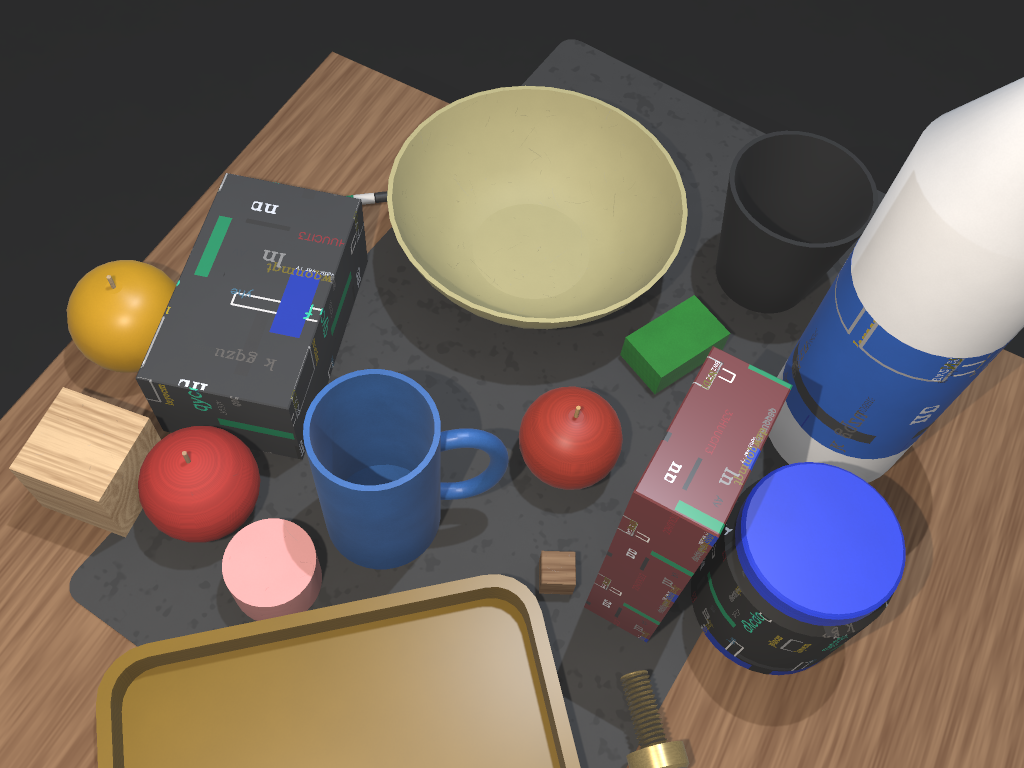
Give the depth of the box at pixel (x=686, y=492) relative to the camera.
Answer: 42.6 centimetres
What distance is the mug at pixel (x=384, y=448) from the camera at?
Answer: 58.2 centimetres
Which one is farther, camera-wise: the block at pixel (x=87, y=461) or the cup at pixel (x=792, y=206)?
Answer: the cup
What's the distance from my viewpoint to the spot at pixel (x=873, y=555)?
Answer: 48.6 centimetres
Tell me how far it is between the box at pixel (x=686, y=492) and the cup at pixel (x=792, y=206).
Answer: 32.1 centimetres
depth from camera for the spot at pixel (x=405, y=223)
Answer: 64.1 centimetres
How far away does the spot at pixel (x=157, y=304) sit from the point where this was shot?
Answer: 58.8 centimetres
